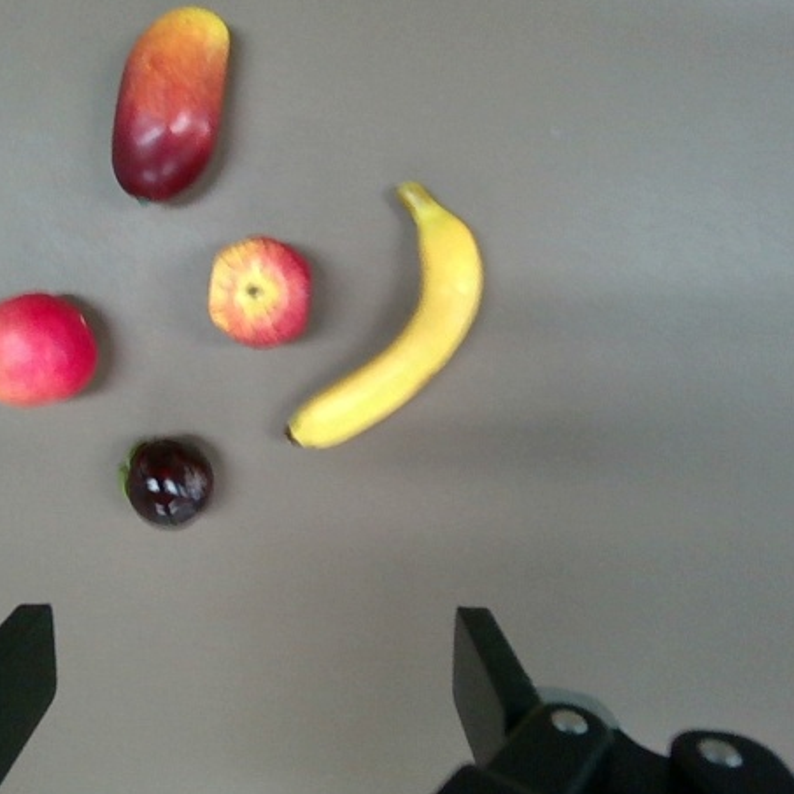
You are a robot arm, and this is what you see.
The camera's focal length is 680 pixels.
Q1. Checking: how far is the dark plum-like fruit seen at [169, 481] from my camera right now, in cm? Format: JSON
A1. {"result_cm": 44.9}

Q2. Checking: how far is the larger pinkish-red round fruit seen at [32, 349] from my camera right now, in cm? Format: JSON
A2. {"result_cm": 42.3}

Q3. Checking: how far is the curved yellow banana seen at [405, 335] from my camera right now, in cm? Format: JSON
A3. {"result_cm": 44.6}

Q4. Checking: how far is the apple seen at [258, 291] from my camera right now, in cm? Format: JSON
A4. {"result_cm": 41.4}

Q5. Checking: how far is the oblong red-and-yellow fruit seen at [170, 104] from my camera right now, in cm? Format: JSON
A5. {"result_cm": 40.7}

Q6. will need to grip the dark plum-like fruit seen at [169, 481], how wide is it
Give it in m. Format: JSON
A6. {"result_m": 0.058}

